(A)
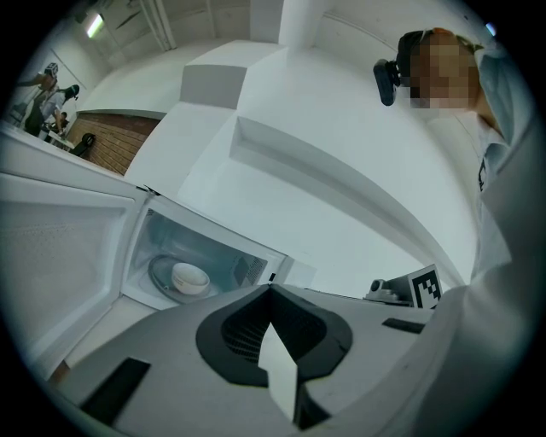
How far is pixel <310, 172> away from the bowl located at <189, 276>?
683 mm
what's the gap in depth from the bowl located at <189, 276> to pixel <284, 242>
322 mm
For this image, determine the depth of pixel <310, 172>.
652 mm
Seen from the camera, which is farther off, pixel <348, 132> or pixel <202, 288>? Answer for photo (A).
pixel <348, 132>
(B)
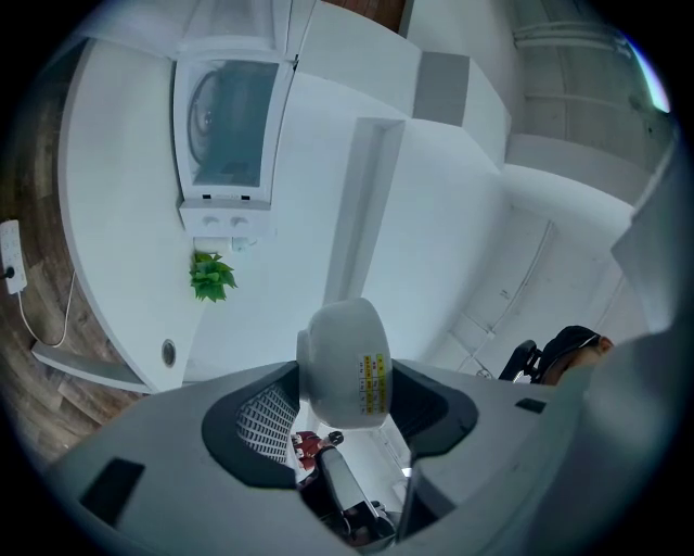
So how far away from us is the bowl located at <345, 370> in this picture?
90 mm
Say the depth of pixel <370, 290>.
885 mm
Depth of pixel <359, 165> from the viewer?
669 mm
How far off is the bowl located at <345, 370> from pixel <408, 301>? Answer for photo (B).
1115 mm
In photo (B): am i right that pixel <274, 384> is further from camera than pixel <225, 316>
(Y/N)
N
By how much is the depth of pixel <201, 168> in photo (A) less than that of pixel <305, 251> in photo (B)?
321 mm
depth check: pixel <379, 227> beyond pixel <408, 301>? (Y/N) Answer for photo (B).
N
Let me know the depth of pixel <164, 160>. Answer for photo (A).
412 mm
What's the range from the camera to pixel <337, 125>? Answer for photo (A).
538 mm
